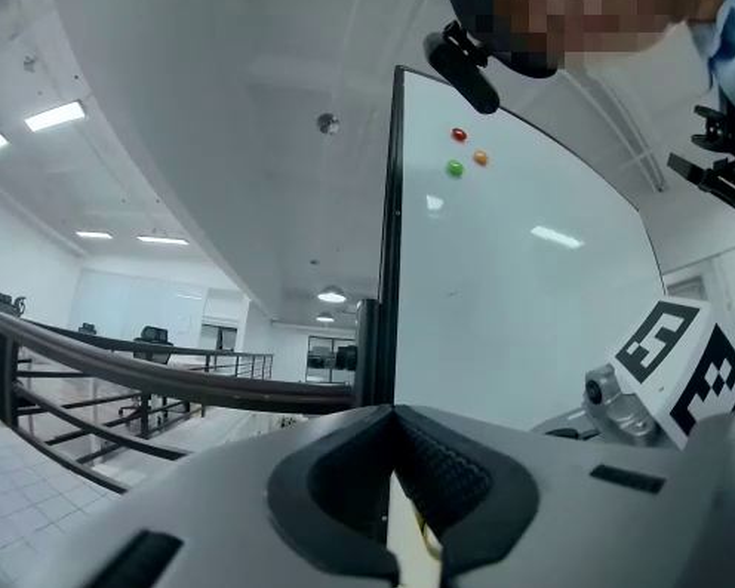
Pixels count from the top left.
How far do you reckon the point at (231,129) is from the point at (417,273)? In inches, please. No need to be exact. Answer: Estimated: 106 inches.
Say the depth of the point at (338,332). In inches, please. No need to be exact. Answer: Looks like 213 inches.
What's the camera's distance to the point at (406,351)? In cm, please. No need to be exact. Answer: 22 centimetres from the camera.
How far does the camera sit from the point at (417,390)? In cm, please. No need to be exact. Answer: About 21 centimetres.
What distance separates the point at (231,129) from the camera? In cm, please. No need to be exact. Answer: 181 centimetres, roughly.
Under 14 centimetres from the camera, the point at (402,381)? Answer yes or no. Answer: No
